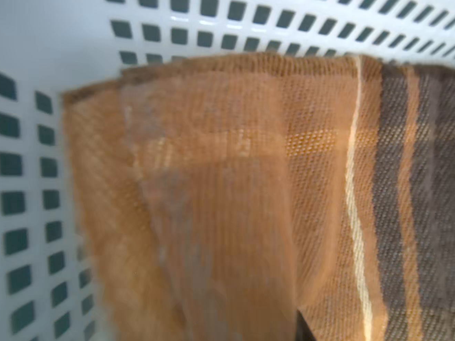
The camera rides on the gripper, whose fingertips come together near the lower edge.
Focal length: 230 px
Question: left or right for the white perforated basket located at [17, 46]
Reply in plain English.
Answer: With the gripper as reference, the white perforated basket sits to the left.

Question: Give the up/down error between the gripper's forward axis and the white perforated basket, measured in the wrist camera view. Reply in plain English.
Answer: In the gripper's own frame, the white perforated basket's up/down displacement from the approach line is 9.3 cm up.

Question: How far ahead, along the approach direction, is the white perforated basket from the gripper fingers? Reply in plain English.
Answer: Only counting the approach direction, the white perforated basket is forward of the fingertip plane by 1.1 cm.

